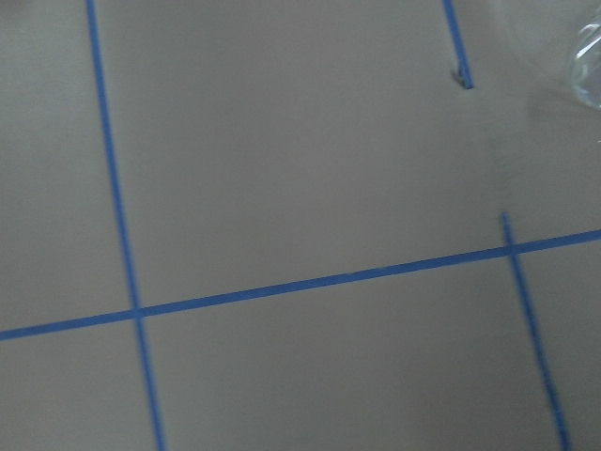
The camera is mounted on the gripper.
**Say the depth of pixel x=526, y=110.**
I'd say 45.6 cm.

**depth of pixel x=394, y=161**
I'd say 46.1 cm.

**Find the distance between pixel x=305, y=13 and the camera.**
About 48.4 cm.

